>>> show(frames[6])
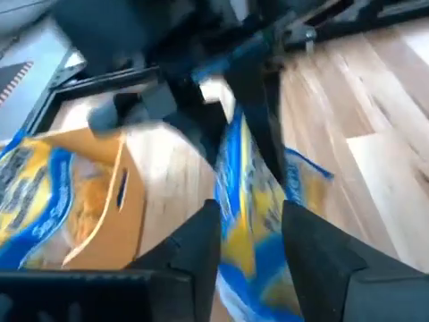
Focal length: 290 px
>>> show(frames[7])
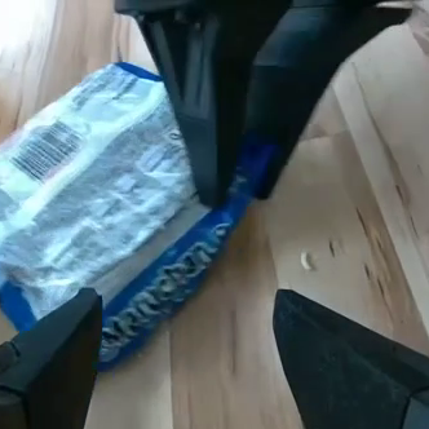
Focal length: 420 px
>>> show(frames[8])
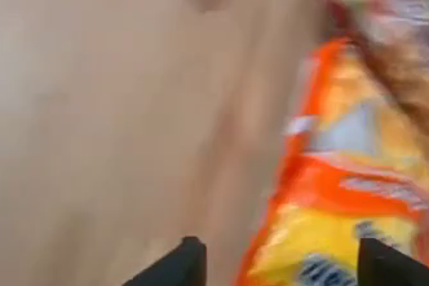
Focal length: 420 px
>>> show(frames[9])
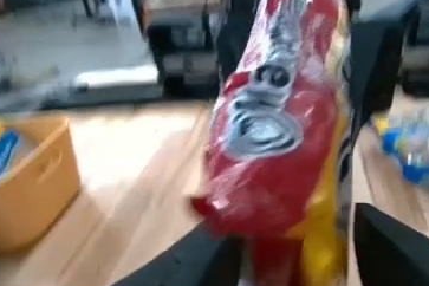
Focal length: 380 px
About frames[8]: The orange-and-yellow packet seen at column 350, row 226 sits 5.9 cm from the gripper's fingertips.
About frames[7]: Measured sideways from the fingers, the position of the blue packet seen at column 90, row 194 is 3.6 cm left.
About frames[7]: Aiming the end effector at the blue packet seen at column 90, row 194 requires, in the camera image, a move up.
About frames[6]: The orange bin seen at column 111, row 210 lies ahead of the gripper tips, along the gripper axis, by 10.4 cm.
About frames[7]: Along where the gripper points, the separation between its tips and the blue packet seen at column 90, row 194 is 6.2 cm.
